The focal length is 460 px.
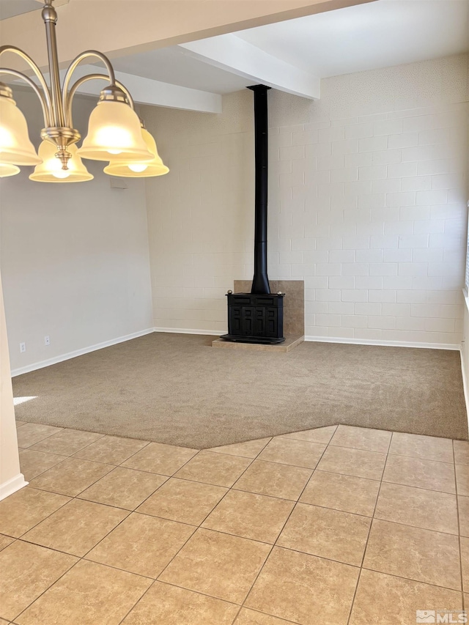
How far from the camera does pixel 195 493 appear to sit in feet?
8.19

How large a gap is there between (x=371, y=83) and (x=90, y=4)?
3670 mm

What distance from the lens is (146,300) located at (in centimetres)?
706

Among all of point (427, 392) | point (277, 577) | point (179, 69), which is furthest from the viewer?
point (179, 69)

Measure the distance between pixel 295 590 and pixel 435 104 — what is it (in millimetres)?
5217

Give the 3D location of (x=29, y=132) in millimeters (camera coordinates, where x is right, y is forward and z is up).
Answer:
(-2217, 4992, 1943)

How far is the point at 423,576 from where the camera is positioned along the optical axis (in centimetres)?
183

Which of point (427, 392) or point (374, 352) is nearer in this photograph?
point (427, 392)

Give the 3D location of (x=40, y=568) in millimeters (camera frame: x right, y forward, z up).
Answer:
(-821, 1954, -1084)

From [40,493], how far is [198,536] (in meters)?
1.00

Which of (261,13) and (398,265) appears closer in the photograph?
(261,13)

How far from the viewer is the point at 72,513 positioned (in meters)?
2.35

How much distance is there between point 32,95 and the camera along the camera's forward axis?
497 cm

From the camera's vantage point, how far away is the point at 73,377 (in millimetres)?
4789

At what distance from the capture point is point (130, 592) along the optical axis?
1.79 metres

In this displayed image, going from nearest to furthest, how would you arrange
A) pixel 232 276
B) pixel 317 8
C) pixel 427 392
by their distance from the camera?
1. pixel 317 8
2. pixel 427 392
3. pixel 232 276

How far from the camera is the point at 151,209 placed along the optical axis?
6.99 meters

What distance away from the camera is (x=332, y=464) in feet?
9.09

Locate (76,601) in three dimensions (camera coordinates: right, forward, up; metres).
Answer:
(-0.60, 1.76, -1.10)

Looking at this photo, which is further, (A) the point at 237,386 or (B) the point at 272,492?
(A) the point at 237,386

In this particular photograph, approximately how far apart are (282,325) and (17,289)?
123 inches

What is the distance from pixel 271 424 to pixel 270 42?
11.7 feet

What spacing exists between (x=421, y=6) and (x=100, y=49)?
2.63 metres
